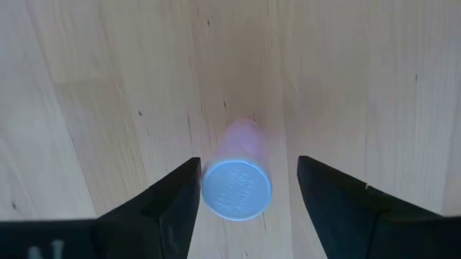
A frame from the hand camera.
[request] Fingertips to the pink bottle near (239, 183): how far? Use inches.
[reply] about 0.9 in
